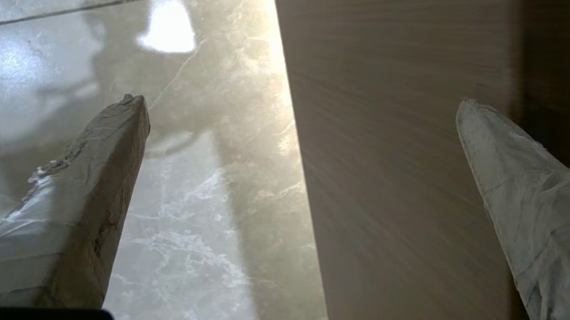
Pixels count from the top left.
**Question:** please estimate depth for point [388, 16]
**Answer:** Estimated at 21.3 centimeters.

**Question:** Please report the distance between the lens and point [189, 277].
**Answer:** That's 66.1 centimeters.

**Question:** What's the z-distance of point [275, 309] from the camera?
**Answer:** Estimated at 72.4 centimeters.

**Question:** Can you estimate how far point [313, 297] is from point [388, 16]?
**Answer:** 61.2 centimeters or so.

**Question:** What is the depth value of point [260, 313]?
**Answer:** Estimated at 71.8 centimeters.

